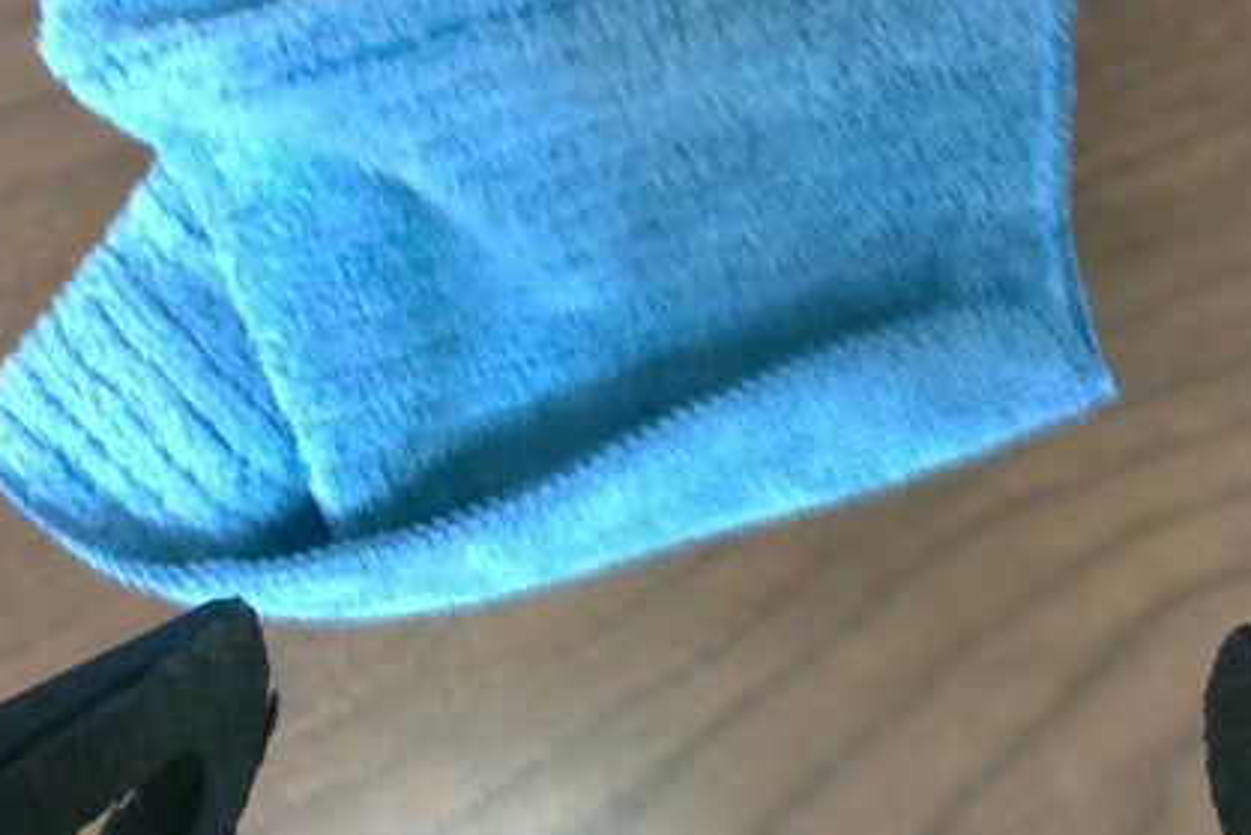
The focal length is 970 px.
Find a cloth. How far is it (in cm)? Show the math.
Position in the image: (579, 270)
Opposite edges: (124, 210), (1066, 210)
Apparent size = 1066 - 124 = 942 px
Physical size ≈ 16.6 cm
Depth = focal length · physical size / apparent size = 970 · 16.6 / 942 = 17.1 cm
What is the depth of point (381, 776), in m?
0.173
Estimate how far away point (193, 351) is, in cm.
16.3
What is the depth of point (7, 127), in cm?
18.6
